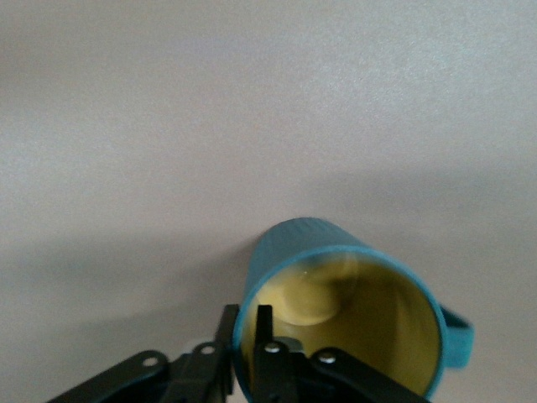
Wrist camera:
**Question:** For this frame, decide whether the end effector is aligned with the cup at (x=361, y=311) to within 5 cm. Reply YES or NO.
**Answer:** NO.

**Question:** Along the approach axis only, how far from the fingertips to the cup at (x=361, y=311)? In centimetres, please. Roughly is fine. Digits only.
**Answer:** 3

